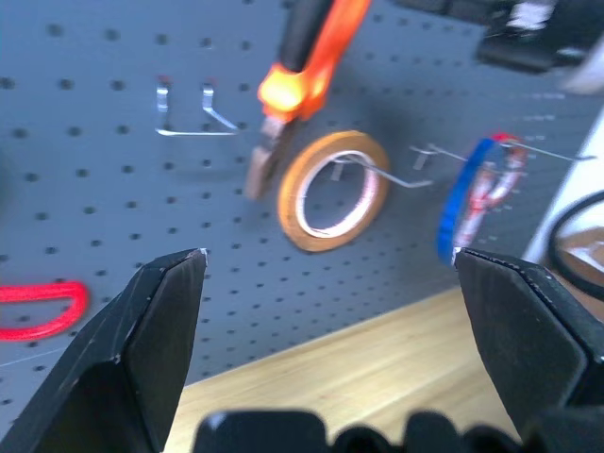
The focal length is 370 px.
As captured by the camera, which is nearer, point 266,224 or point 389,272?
point 266,224

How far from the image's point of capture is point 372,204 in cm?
33.4

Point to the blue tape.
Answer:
(472, 192)

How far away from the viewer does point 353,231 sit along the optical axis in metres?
0.341

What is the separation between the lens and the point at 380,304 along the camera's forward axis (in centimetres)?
45.1

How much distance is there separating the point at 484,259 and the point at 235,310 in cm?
26.6

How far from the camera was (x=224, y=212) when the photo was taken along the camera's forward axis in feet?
0.888

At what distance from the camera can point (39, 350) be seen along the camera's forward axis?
0.258 m

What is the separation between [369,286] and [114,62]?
0.321 metres

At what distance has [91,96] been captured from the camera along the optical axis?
19.4cm

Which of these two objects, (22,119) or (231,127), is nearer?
(22,119)

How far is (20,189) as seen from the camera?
0.659 ft

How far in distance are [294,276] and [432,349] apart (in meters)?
0.209

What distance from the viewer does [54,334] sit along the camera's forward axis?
10.09 inches

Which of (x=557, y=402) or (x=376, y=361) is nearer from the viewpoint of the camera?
(x=557, y=402)

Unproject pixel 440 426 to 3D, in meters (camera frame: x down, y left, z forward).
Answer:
(0.029, -0.020, 0.053)

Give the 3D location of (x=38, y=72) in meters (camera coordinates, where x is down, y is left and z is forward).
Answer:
(-0.076, 0.129, 0.179)

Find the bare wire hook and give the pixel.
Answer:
[193, 133]

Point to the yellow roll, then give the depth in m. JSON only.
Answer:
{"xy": [329, 189], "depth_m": 0.307}

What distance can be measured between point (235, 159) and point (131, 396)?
8.05 inches
